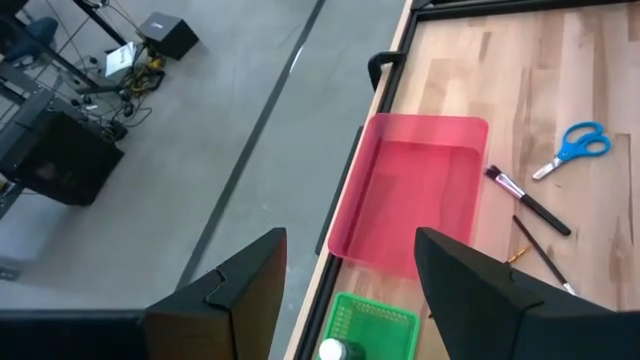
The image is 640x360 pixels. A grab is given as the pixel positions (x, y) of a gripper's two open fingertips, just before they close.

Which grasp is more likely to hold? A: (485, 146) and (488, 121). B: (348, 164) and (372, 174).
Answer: B

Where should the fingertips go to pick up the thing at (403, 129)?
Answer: [[344, 170], [373, 175]]

